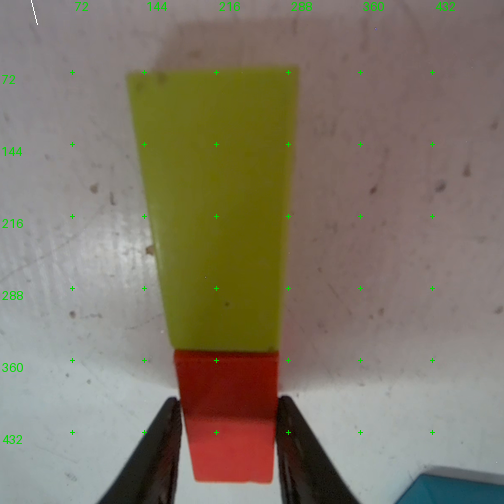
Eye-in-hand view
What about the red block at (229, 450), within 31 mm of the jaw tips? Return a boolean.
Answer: true
